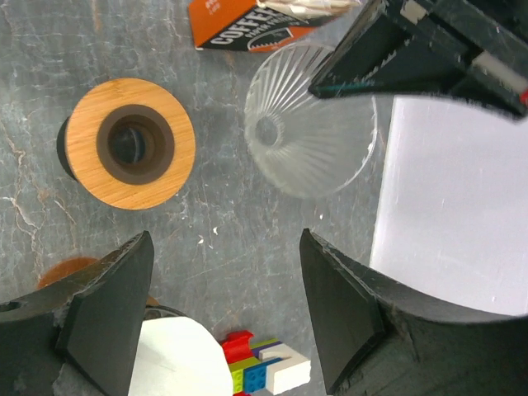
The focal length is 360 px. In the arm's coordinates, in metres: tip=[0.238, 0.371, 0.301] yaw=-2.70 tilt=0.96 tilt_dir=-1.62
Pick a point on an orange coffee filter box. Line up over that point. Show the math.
Orange coffee filter box: pixel (235, 25)
Where the gripper would land: (122, 208)
Error right in the picture: about 0.144 m
Error up in the picture: about 0.184 m
Picture right, in the arm's axes = (cos(yaw), sin(yaw)) = (cos(-2.70), sin(-2.70)) = (-0.904, -0.427)
Picture up, in the arm's axes = (-sin(yaw), cos(yaw)) = (0.427, -0.904)
Move = error right * picture right + error up * picture up = 0.144 * (-0.904, -0.427) + 0.184 * (0.427, -0.904) = (-0.052, -0.228) m
Target = tip + move = (0.238, 0.371) + (-0.052, -0.228) = (0.186, 0.143) m
Distance to move = sqrt((-0.052)^2 + (-0.228)^2) = 0.234 m
Lined up before moving (within 0.02 m)? 0.234 >= 0.02, so no
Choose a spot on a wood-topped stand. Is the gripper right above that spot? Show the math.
Wood-topped stand: pixel (125, 138)
Where the gripper would land: (122, 208)
Error right in the picture: about 0.009 m
Error up in the picture: about 0.054 m
Picture right, in the arm's axes = (cos(yaw), sin(yaw)) = (cos(-2.70), sin(-2.70)) = (-0.904, -0.427)
Picture up, in the arm's axes = (-sin(yaw), cos(yaw)) = (0.427, -0.904)
Move = error right * picture right + error up * picture up = 0.009 * (-0.904, -0.427) + 0.054 * (0.427, -0.904) = (0.015, -0.053) m
Target = tip + move = (0.238, 0.371) + (0.015, -0.053) = (0.253, 0.318) m
Distance to move = sqrt(0.015^2 + (-0.053)^2) = 0.055 m
Lined up (within 0.02 m)? 0.055 >= 0.02, so no
